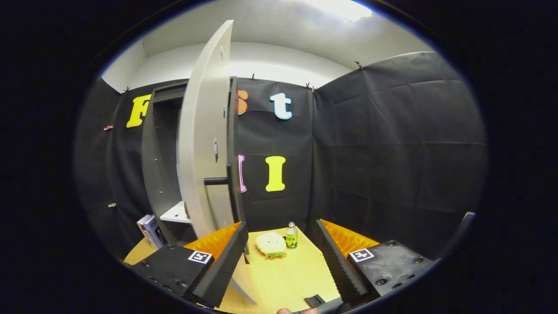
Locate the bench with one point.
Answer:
(283,279)

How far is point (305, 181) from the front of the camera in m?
1.14

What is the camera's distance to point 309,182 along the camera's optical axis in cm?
114.9

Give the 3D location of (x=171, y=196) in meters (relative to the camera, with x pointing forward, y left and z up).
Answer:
(0.538, 0.546, -0.196)

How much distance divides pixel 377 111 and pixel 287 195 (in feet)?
3.03

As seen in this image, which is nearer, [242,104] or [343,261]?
[343,261]

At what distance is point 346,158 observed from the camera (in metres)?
0.88

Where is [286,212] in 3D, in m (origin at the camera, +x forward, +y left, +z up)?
(1.100, -0.040, -0.467)

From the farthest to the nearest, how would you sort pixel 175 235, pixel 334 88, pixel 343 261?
1. pixel 334 88
2. pixel 175 235
3. pixel 343 261

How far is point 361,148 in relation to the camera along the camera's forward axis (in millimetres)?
769

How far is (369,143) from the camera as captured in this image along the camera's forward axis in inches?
28.24

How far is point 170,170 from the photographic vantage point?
0.57 m

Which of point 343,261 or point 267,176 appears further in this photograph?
point 267,176

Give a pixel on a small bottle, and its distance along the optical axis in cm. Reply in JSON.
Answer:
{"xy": [291, 235], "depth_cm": 69.9}

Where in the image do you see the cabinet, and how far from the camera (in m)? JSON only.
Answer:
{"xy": [163, 165], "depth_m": 0.504}

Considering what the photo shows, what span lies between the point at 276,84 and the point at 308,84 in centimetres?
31.2

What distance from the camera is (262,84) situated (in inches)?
39.30

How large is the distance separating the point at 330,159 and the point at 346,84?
2.119 ft

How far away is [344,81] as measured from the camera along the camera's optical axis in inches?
31.25

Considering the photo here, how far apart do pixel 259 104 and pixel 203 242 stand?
1.08 m
